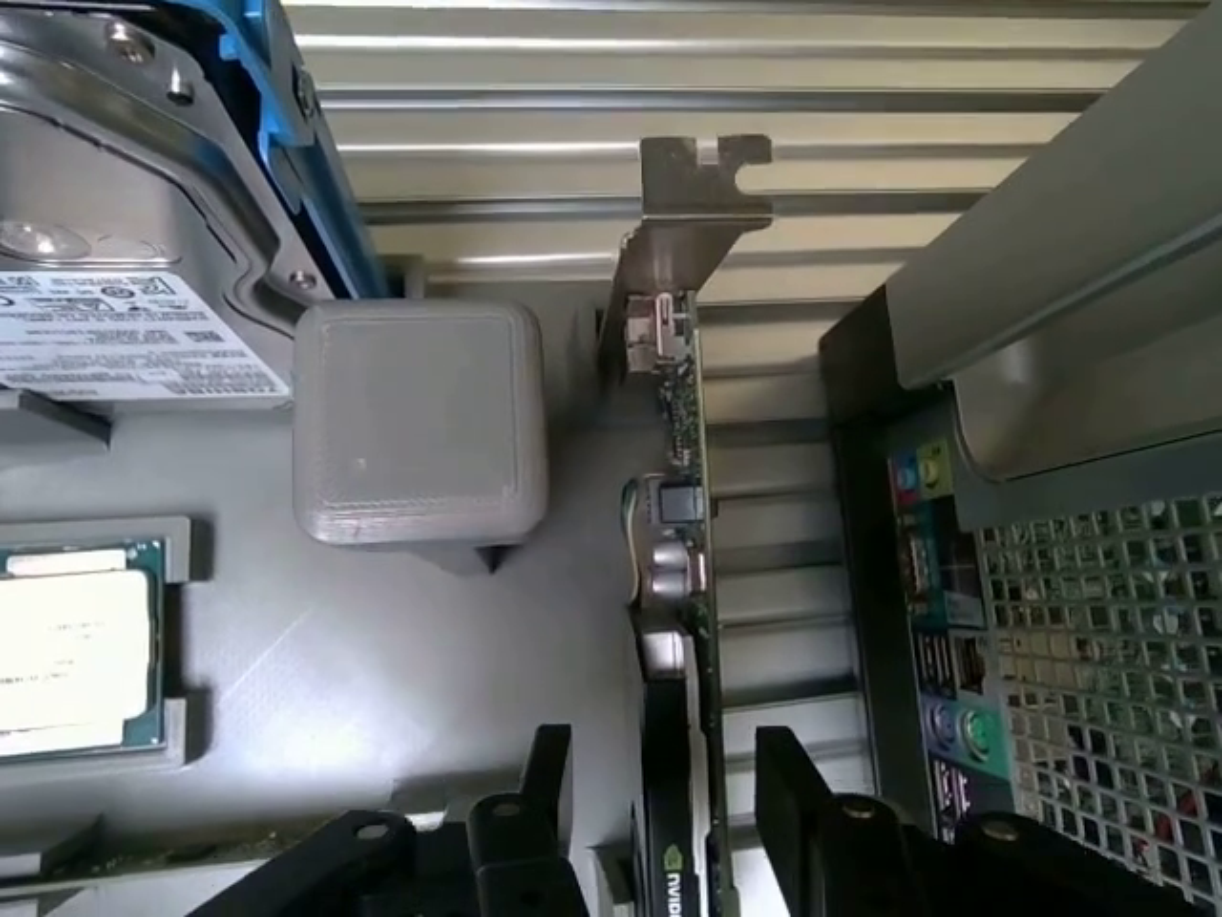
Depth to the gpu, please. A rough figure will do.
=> 15 cm.
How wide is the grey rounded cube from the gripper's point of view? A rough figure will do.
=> About 3 cm across.
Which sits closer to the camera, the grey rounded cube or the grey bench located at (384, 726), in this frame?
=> Should be the grey rounded cube.
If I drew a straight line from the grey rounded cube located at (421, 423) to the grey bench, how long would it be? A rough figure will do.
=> Looks like 15 cm.
